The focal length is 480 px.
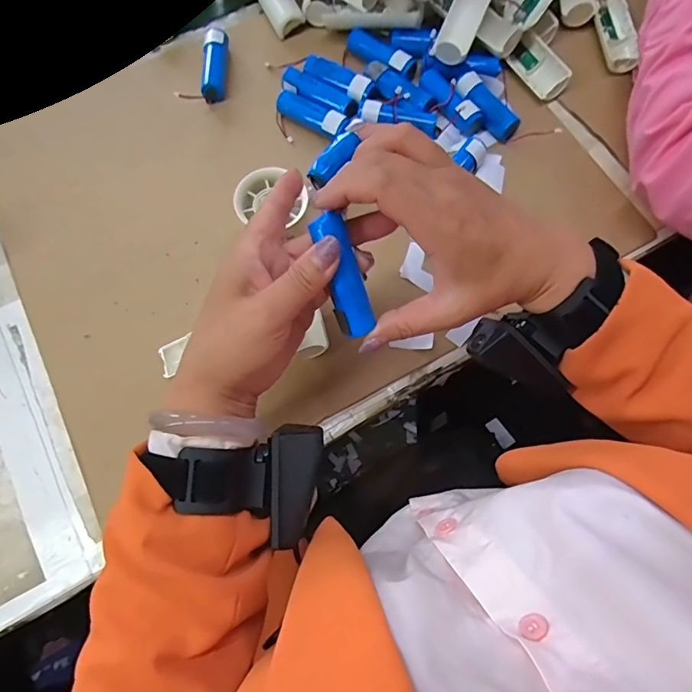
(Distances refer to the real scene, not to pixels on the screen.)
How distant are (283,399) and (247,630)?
15.6cm

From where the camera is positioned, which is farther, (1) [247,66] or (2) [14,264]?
(1) [247,66]

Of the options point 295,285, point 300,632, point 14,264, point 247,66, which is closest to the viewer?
point 300,632

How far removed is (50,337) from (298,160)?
268mm

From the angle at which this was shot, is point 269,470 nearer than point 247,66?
Yes

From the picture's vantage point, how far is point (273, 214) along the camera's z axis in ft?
0.947

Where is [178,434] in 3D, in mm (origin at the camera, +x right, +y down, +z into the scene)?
(-92, 48, 262)

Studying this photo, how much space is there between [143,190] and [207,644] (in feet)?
1.229

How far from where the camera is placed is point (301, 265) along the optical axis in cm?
26.2

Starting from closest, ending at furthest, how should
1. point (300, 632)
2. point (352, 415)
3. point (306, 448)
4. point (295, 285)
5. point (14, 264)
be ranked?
1. point (300, 632)
2. point (295, 285)
3. point (306, 448)
4. point (352, 415)
5. point (14, 264)

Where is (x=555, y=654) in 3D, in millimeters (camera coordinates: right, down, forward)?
(81, 120, 185)

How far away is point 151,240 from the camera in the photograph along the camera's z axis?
0.425 m

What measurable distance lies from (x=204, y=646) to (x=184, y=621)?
17 millimetres

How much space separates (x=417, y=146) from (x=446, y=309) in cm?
9.3

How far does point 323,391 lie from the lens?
380 millimetres

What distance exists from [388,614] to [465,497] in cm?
15.5

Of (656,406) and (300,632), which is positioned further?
(656,406)

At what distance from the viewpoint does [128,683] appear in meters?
0.232

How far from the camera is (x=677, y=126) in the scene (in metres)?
0.356

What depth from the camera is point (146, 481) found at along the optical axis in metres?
0.258

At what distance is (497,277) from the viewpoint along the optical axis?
0.898 feet

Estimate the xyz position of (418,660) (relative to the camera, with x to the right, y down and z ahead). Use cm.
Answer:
(2.8, 12.1, 18.4)

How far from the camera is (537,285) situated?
0.917 ft
